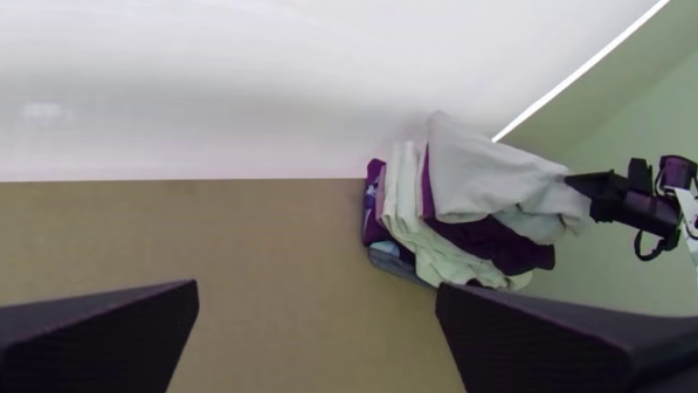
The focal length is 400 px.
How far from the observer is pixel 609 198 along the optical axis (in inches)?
19.05

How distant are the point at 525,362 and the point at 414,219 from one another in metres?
0.532

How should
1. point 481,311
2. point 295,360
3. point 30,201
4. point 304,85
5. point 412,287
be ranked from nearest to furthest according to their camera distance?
point 481,311, point 30,201, point 295,360, point 304,85, point 412,287

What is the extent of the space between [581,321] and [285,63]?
49.8 cm

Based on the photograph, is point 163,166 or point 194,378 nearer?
point 194,378

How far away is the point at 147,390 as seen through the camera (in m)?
0.073

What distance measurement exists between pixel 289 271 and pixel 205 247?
12.2cm

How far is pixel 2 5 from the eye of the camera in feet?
0.773

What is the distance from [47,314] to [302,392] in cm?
46.1

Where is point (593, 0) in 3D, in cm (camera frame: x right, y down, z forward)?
(49.2, -37.9, 62.1)

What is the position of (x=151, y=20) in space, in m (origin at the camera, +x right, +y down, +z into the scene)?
(-0.200, -0.182, 0.351)

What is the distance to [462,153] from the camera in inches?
23.51

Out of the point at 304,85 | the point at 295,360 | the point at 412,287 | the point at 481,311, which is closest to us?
the point at 481,311

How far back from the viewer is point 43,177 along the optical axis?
0.409 metres

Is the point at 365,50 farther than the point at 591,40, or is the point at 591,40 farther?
the point at 591,40

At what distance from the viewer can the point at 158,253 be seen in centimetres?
43.4

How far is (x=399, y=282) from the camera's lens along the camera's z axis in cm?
66.4

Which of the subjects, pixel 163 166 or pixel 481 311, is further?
pixel 163 166

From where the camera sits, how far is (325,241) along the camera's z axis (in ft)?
2.009

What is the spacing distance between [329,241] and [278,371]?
8.82 inches

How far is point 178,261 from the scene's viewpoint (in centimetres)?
44.6

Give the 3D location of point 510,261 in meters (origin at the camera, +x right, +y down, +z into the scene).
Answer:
(0.274, 0.109, 0.639)

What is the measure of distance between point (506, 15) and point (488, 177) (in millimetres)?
272
